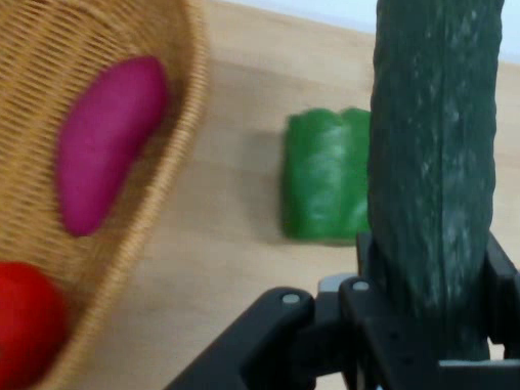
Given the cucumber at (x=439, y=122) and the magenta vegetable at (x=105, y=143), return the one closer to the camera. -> The cucumber
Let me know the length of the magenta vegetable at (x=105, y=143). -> 4.2 inches
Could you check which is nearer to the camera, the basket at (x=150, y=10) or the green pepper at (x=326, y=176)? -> The green pepper
